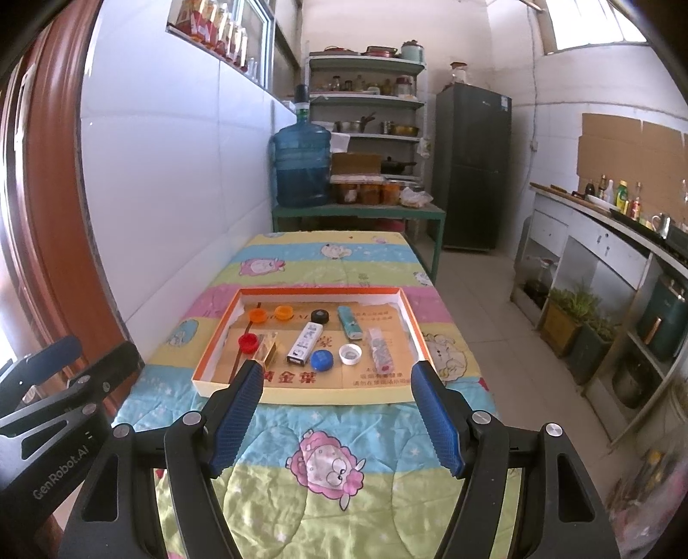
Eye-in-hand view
Pick the nearer of pixel [486, 154] and pixel [152, 223].
pixel [152, 223]
Say the depth of pixel [439, 108]. In centimetres, please. No need to be exact.
173
What is the depth value of pixel [494, 243]? In centimetres, please. No need to be exact.
212
Give the 3D distance separating pixel [440, 308] and pixel [494, 243]. In centimetres, please. No need to be exact.
210
